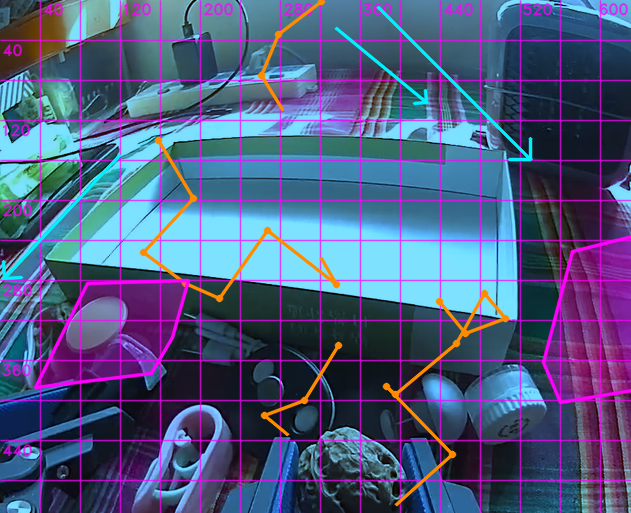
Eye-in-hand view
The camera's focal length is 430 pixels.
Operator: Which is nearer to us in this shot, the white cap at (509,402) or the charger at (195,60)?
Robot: white cap
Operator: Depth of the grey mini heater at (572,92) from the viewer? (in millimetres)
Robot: 236
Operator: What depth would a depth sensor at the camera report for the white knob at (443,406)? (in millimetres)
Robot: 128
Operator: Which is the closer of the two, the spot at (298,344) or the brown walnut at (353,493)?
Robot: brown walnut at (353,493)
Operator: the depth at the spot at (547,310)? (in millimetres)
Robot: 185
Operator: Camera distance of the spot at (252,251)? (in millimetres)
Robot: 242
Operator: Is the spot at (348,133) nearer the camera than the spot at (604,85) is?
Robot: no
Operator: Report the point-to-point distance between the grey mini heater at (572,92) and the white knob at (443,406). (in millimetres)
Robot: 234
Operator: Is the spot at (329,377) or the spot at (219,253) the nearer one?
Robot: spot at (329,377)
